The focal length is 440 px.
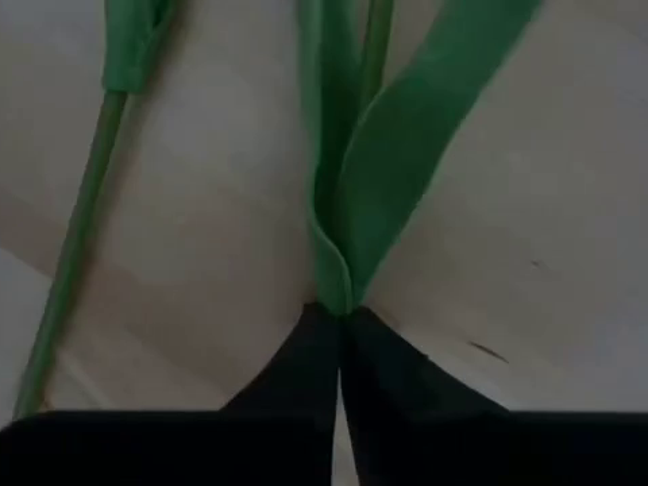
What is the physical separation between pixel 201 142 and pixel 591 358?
0.342ft

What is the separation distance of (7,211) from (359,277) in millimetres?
90

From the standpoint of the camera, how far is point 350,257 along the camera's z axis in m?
0.101

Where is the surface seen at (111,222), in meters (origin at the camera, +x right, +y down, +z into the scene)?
(-0.052, -0.005, 0.105)

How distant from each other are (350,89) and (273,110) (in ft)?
0.056

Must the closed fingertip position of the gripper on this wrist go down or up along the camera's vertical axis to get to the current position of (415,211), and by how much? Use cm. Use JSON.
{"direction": "up", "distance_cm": 2.6}

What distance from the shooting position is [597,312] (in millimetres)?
104

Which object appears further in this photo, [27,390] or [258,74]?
[27,390]

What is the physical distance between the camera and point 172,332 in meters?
0.111

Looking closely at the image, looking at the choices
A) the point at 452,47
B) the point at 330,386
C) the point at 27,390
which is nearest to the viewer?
the point at 330,386

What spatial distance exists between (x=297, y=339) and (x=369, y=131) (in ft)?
0.153

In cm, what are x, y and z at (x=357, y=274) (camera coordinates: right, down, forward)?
(0.7, 0.7, 10.2)

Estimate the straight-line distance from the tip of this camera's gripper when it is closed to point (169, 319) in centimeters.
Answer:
4.3

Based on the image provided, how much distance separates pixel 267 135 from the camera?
9.7cm

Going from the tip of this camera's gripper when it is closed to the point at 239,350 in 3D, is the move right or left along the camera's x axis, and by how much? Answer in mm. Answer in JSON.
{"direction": "left", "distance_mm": 25}

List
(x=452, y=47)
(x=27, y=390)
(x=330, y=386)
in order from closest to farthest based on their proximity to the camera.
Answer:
(x=330, y=386), (x=452, y=47), (x=27, y=390)

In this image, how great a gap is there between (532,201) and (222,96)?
7.2 cm

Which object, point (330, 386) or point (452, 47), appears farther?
point (452, 47)

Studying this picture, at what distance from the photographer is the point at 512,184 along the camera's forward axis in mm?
99

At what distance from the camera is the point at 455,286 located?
0.104 meters

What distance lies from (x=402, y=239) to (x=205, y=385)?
0.208 feet

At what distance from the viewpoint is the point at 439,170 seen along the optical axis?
0.098m

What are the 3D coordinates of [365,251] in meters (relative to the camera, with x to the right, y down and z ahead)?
(0.009, 0.002, 0.101)

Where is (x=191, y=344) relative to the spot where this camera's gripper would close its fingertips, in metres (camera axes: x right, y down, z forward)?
(-0.038, 0.007, 0.002)

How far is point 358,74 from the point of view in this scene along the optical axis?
0.309 ft

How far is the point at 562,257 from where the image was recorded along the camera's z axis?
0.102m
